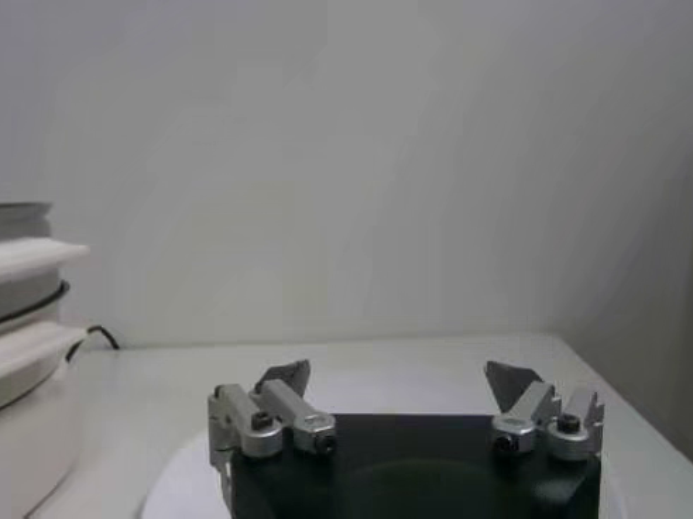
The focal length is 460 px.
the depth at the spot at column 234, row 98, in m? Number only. 0.610
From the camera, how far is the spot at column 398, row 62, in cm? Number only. 58.1
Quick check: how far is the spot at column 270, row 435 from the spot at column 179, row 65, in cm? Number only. 58.8
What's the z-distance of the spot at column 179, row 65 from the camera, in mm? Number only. 608
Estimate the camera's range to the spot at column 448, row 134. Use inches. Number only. 23.3
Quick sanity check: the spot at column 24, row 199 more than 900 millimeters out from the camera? No.
